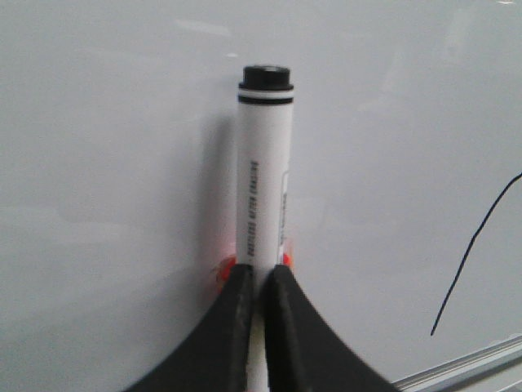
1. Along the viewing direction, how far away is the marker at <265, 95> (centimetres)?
9.9 centimetres
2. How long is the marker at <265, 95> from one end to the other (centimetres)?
6.0 centimetres
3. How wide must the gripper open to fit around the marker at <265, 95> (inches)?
0.5 inches
